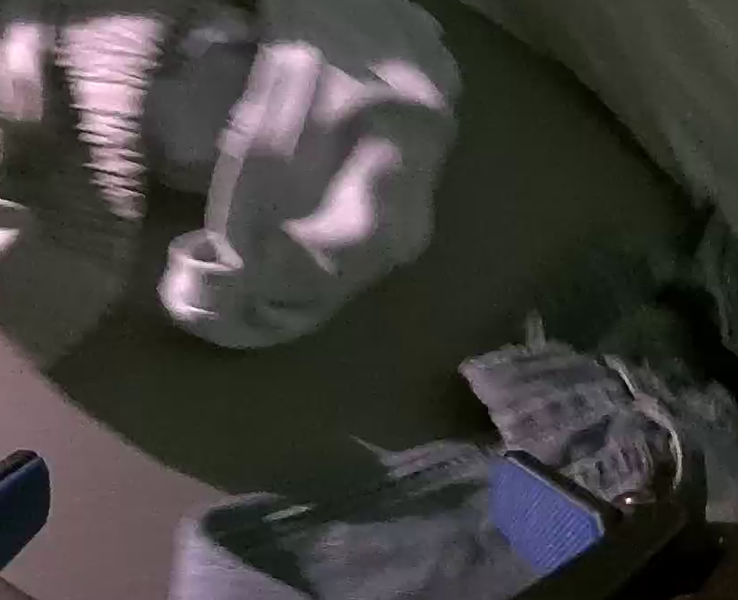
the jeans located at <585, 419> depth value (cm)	28.4
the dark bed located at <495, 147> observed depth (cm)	42.3
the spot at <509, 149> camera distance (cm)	42.8
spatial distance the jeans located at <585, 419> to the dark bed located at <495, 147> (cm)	20.5
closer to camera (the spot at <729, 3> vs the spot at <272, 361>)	spot at <272, 361>
